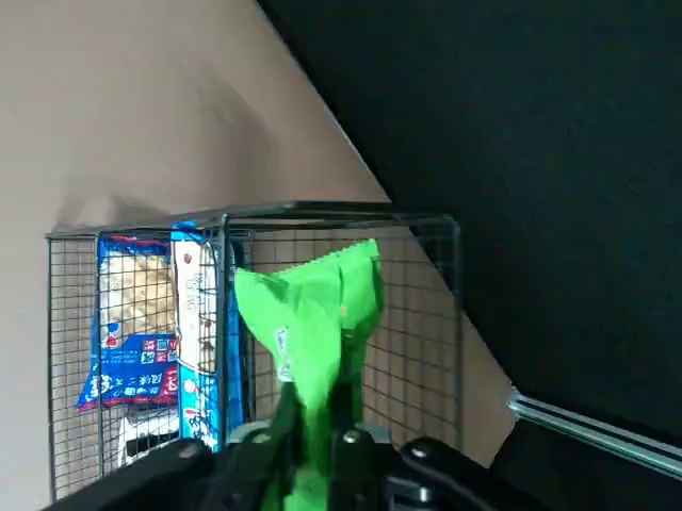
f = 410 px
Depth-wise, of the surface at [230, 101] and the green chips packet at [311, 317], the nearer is the green chips packet at [311, 317].
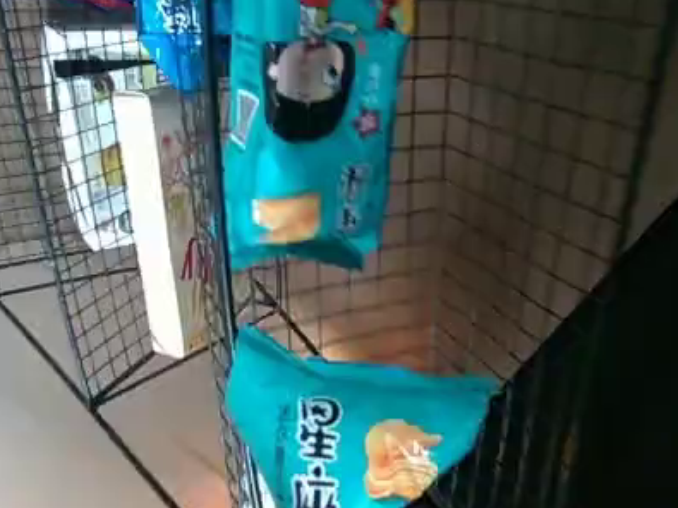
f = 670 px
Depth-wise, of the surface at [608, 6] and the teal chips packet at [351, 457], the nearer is the teal chips packet at [351, 457].
